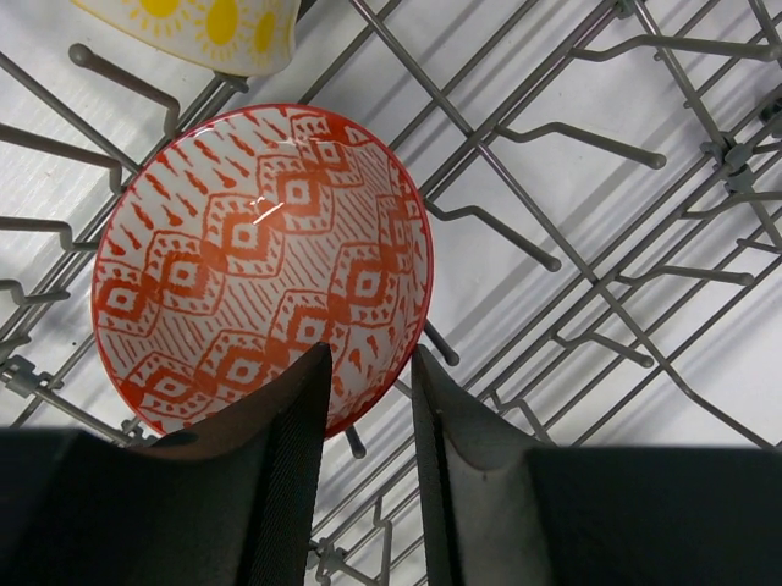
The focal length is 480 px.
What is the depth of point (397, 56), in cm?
20.5
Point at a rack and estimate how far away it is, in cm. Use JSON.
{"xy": [604, 280], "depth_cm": 27.3}
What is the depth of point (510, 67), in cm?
22.7
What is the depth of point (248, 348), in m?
0.190
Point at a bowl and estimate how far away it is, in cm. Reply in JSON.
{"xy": [270, 237], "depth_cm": 19.5}
